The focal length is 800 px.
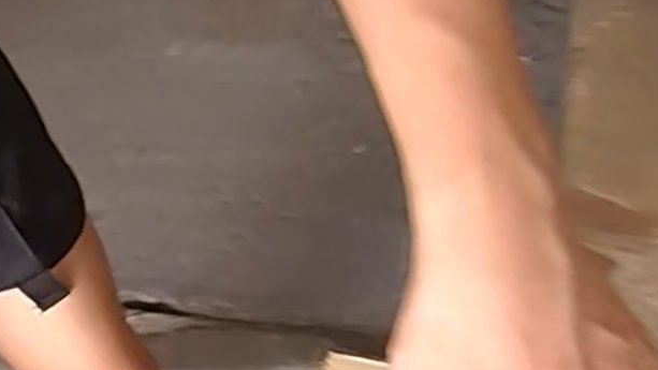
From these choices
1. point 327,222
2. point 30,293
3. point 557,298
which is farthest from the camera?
point 327,222

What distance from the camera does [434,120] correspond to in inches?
10.64

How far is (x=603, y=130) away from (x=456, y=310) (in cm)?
20.8

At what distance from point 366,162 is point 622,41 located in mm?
919

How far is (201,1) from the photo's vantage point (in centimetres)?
182.4

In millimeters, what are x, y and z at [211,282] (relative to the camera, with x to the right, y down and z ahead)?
(-194, 163, 1306)

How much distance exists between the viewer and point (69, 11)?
1.847 metres

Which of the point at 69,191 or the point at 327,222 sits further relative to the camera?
the point at 327,222

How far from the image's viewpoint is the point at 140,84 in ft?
5.367

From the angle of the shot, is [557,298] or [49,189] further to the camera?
[49,189]

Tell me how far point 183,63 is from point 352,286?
66.8cm

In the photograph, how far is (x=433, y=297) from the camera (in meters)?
0.266

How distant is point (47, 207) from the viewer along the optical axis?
0.554 metres

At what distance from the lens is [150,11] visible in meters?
1.826

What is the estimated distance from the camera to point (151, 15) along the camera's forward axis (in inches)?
71.19

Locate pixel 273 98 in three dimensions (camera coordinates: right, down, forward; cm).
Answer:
(-10.8, -16.2, 154.0)

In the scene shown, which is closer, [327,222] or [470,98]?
[470,98]

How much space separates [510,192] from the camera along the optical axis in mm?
264

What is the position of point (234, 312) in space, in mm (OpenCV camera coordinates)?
(-151, 205, 1254)

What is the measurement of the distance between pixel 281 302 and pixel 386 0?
102.4 cm

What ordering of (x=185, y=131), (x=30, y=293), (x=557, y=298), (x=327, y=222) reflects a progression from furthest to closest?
(x=185, y=131) → (x=327, y=222) → (x=30, y=293) → (x=557, y=298)

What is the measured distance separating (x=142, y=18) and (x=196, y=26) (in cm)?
14.2
